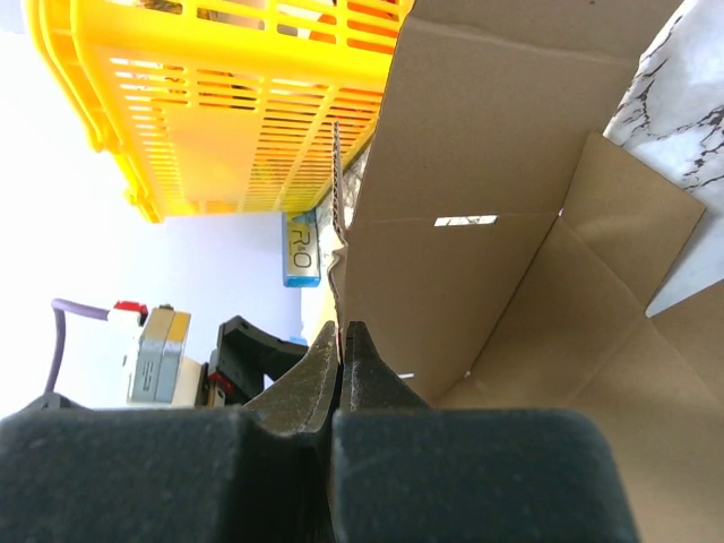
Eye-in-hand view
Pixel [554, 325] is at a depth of 193 mm.
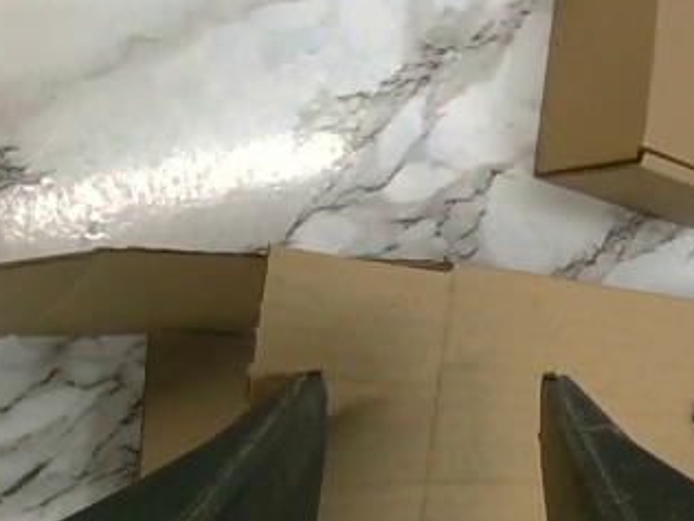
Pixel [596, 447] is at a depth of 103 mm.
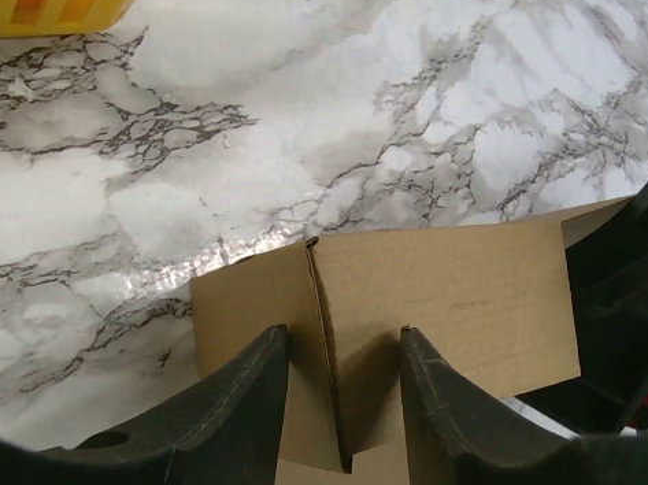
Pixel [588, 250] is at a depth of 222 mm.
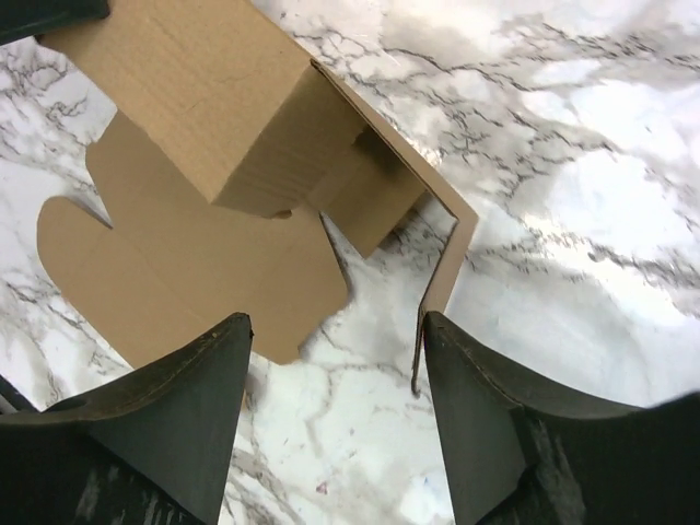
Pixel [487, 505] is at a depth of 82 mm.
